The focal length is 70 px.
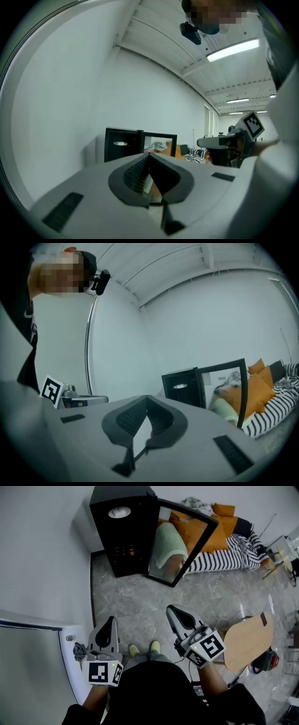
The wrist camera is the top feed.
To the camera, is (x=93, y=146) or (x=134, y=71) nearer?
(x=93, y=146)

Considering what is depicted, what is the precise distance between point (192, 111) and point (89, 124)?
2.849m

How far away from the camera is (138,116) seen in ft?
4.264

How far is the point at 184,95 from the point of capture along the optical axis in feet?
6.818

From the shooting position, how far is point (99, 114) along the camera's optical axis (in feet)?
3.163

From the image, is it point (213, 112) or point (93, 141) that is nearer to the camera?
point (93, 141)

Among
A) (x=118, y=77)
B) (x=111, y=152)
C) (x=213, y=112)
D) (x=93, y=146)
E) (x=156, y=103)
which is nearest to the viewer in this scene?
(x=111, y=152)

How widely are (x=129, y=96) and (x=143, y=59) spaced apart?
104.8cm

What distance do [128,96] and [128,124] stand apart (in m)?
0.506

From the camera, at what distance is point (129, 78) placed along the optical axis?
1.221 meters

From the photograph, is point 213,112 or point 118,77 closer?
point 118,77

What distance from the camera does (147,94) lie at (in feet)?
4.634

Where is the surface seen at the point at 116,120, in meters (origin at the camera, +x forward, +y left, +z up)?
(1.103, 0.540, -0.011)

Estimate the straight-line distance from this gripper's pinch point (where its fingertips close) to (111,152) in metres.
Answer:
0.793

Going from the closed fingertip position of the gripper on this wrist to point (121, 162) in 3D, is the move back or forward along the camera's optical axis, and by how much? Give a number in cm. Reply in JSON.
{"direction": "back", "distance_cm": 3.6}

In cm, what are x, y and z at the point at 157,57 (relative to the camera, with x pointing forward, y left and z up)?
(136.9, -19.1, 150.8)

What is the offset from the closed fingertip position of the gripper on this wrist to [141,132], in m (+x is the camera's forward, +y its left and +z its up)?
(0.614, 0.091, -0.086)

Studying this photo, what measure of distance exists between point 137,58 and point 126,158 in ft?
6.274

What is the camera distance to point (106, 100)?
1021 mm

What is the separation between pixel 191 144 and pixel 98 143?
8.870ft

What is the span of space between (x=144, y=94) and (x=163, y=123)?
0.752 m

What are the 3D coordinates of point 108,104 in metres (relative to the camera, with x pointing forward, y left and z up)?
(1.042, 0.661, 0.248)

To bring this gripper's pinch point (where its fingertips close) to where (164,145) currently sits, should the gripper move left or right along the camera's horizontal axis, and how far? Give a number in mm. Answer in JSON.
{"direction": "right", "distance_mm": 148}

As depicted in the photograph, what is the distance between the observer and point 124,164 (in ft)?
0.232

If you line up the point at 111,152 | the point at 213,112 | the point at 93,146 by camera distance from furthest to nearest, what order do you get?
the point at 213,112
the point at 93,146
the point at 111,152

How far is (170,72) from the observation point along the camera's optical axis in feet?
5.932

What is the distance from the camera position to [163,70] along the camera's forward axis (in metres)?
1.672
